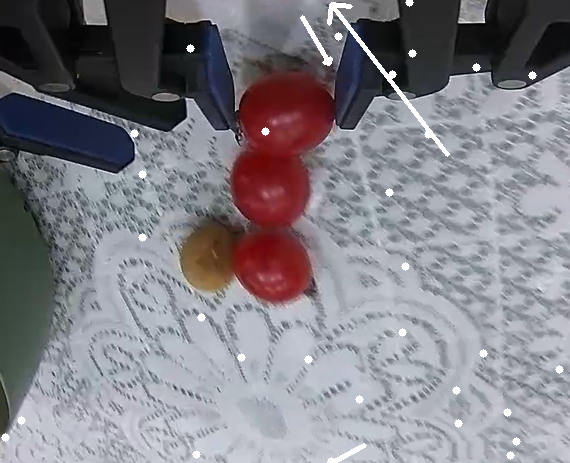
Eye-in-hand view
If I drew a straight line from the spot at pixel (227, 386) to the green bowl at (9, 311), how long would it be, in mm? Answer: Around 128mm
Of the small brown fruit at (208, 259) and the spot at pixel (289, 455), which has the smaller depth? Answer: The small brown fruit at (208, 259)
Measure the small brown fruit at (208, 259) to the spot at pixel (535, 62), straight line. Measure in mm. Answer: Around 149mm
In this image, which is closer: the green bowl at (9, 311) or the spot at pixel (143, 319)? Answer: The green bowl at (9, 311)
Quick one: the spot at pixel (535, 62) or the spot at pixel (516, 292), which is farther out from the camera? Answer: The spot at pixel (516, 292)
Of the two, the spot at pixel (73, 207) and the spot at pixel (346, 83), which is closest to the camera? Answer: The spot at pixel (346, 83)
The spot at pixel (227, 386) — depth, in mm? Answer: Around 276mm
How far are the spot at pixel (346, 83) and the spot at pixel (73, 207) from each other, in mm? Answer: Around 171mm
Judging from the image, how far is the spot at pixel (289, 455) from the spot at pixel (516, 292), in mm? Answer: Around 177mm
